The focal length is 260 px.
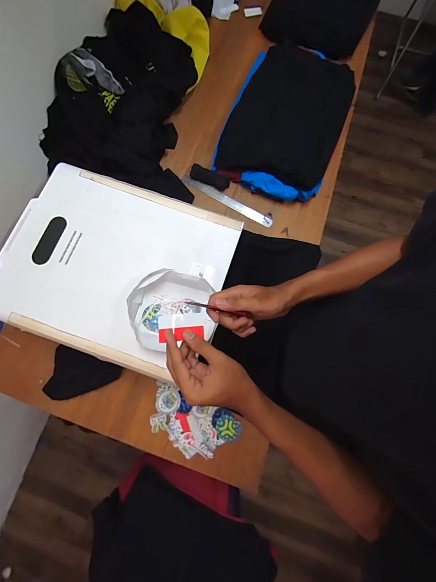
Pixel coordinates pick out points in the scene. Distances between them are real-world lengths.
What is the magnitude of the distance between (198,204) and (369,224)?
132.5 cm

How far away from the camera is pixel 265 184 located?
2.467 ft

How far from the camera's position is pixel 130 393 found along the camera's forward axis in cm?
71.6

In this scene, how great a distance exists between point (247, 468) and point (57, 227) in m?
0.747

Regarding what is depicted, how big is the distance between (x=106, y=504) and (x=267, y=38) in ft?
5.681

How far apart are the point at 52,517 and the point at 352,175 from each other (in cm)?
257.0

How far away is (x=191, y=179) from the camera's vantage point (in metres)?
0.802

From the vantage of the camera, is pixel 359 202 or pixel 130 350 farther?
pixel 359 202

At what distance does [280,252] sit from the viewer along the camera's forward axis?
2.434 feet

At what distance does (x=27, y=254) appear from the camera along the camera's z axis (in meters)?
0.600

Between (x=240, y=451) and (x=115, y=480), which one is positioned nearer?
(x=240, y=451)

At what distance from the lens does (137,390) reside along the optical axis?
72.2 cm

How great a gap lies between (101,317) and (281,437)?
430 millimetres

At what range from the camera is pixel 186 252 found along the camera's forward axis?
0.603 m

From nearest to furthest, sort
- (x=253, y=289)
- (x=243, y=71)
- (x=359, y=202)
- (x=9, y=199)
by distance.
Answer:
(x=253, y=289)
(x=9, y=199)
(x=243, y=71)
(x=359, y=202)

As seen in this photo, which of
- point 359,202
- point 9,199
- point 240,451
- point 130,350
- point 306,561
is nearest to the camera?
point 130,350

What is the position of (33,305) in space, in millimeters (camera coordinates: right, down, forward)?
(-407, 27, 584)

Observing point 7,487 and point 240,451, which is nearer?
point 240,451

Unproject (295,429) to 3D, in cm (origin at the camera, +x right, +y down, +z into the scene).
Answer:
(10.9, 18.8, 38.1)

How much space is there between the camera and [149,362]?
0.572 m

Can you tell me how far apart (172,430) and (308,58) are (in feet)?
4.115

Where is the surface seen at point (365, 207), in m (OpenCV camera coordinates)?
(0.980, -0.569, 1.647)

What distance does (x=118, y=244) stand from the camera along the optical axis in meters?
0.606
